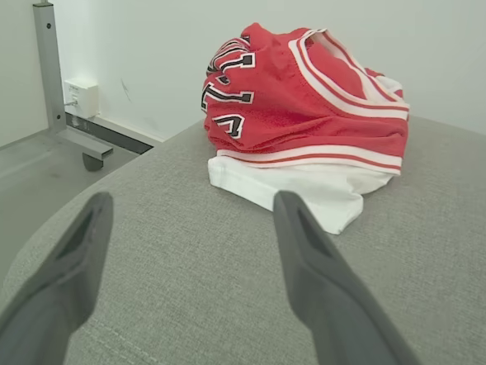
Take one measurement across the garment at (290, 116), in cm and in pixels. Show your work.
Real size ≈ 18.0 cm
Endpoints: (204, 83), (401, 160)
Size in the image = √((401 - 204)² + (160 - 83)²) = 212 px
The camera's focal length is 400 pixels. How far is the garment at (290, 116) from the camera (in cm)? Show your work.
Depth = focal length · real size / size in the image = 400 · 18.0 / 212 = 34.0 cm
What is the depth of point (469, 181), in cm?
35.4
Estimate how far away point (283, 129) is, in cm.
34.1
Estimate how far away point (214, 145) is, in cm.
41.1
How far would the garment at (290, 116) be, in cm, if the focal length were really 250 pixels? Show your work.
Depth = focal length · real size / size in the image = 250 · 18.0 / 212 = 21.2 cm
